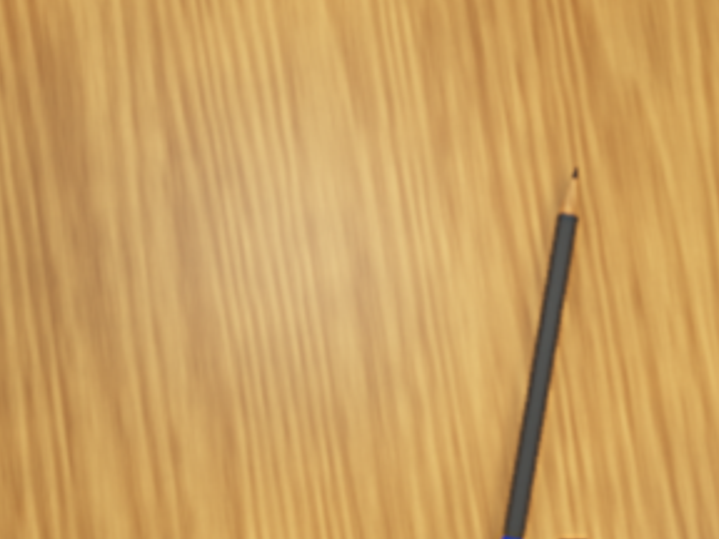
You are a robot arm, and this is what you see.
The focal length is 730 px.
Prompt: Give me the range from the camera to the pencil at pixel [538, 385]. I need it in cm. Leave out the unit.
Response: 23.3

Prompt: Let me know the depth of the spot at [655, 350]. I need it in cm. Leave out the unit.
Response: 23.2

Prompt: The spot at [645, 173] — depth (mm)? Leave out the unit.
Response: 244

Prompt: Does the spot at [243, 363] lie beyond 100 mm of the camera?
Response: Yes

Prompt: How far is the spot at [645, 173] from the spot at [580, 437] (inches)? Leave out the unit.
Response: 3.6

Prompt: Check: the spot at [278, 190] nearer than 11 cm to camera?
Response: No

